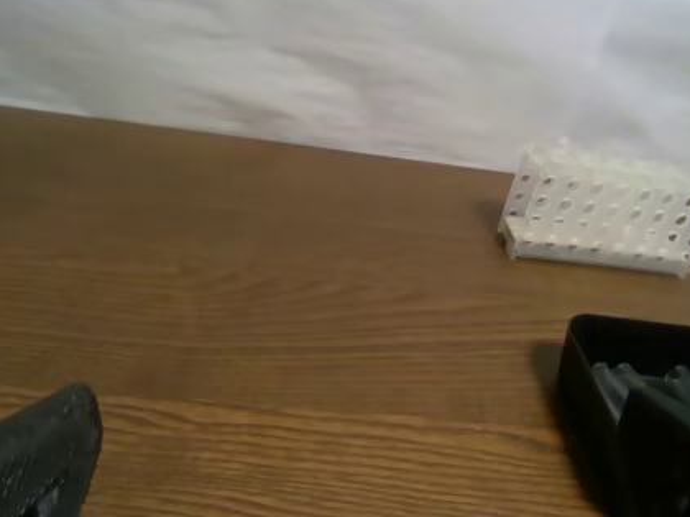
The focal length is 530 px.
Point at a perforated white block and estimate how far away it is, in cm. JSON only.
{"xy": [608, 212], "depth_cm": 47.2}
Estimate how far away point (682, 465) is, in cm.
7.8
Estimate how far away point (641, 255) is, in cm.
49.0
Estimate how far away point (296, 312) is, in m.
0.376
